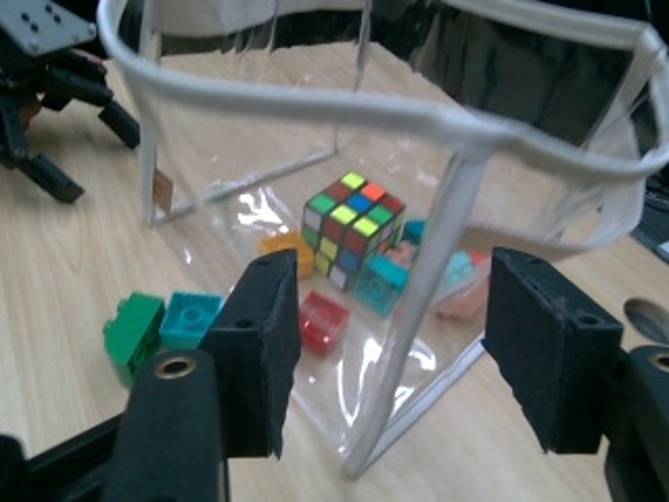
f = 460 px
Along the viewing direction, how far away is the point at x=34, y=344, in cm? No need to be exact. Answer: 28 cm
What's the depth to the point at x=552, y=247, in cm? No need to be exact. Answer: 17 cm
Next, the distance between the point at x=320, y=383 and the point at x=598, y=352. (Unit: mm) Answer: 239 mm
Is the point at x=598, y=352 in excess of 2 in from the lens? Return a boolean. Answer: True
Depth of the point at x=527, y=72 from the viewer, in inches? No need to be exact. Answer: 10 in
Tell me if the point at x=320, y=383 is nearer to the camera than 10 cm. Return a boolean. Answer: False
